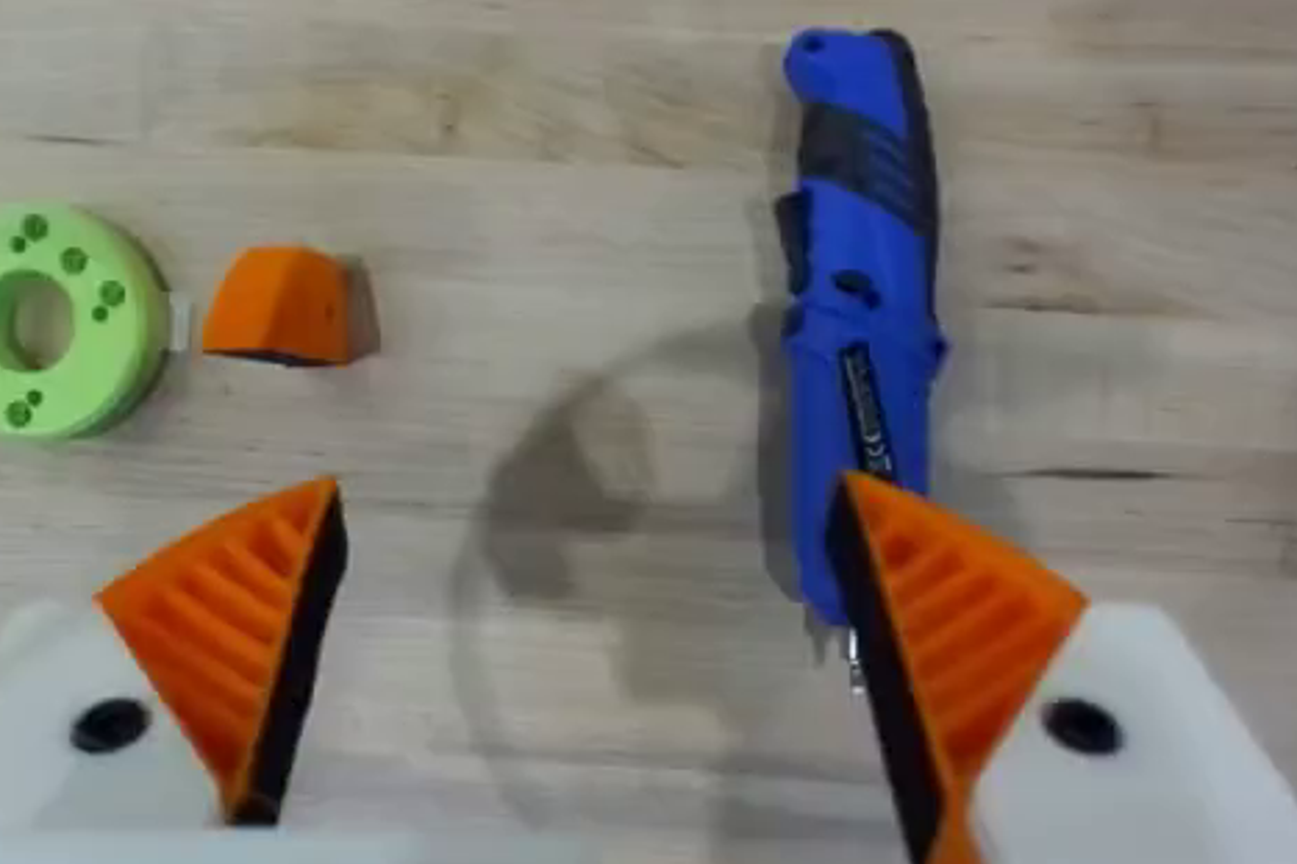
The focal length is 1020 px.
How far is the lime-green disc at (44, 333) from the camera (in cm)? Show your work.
Physical size ≈ 8.6 cm
Edge pixels: (44, 204), (44, 437)
Size in the image = 437 − 204 = 233 px
Distance = focal length × physical size ÷ size in the image = 1020 × 8.6 ÷ 233 = 37.6 cm
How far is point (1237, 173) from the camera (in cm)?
36.6
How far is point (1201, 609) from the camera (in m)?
0.372
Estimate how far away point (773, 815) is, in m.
0.385
